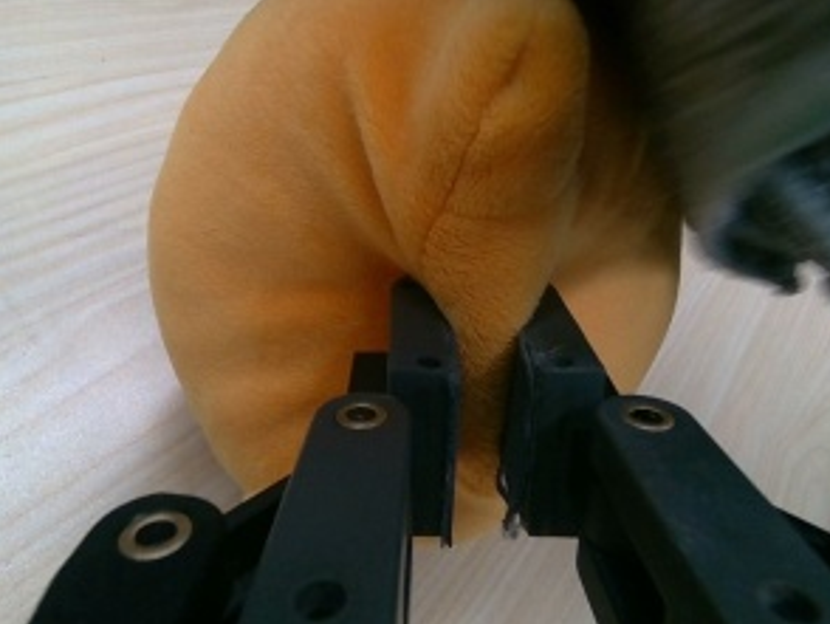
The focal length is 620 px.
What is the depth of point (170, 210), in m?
0.098
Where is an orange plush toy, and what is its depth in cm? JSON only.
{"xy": [407, 136], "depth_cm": 8.0}
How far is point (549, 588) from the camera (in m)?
0.170
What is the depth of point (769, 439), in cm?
25.0
